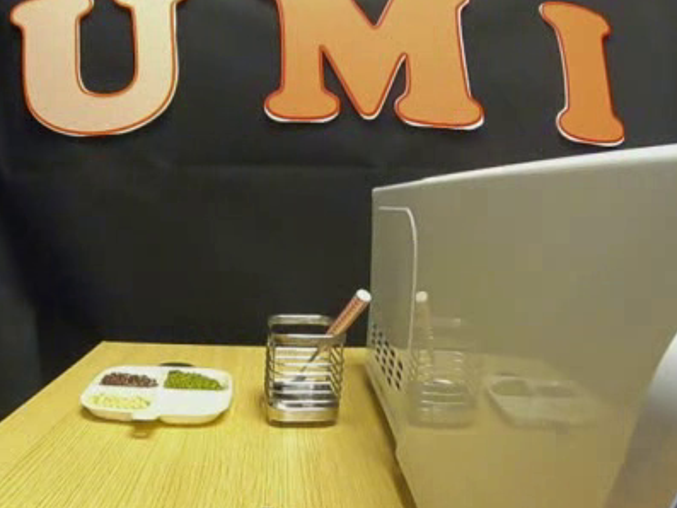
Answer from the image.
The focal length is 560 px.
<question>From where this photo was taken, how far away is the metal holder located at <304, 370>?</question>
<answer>Its depth is about 0.553 meters.</answer>
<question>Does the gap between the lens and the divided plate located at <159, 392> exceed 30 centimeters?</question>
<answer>yes</answer>
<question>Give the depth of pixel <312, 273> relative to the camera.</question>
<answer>It's roughly 0.907 meters from the lens.</answer>
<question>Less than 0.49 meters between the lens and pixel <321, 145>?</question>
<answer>no</answer>
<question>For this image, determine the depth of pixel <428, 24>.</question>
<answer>The depth is 0.867 meters.</answer>
